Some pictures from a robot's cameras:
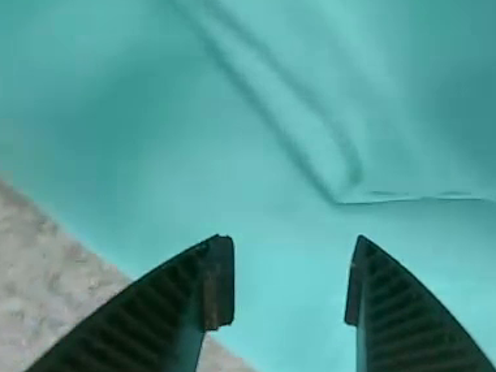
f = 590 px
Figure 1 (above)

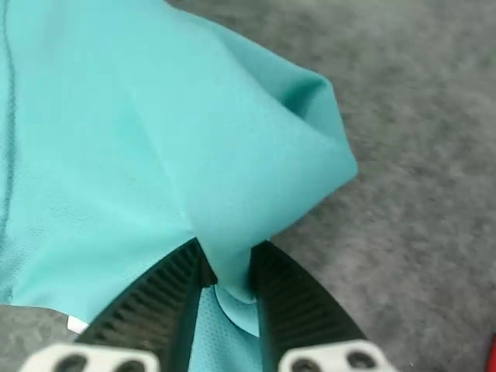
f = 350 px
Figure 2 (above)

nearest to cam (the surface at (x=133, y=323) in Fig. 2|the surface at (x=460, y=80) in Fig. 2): surface at (x=133, y=323) in Fig. 2
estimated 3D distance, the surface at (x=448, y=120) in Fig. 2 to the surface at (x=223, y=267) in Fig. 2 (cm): 12.1
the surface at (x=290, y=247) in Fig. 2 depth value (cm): 17.6
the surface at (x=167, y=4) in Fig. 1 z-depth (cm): 12.3
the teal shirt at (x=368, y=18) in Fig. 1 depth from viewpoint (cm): 12.2
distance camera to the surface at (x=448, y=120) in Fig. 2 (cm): 16.1
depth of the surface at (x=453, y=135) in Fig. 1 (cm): 13.9
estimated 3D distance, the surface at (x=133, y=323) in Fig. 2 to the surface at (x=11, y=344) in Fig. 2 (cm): 15.6
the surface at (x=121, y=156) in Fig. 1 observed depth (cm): 14.8
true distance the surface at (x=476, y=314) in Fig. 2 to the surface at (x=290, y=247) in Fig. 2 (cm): 10.7
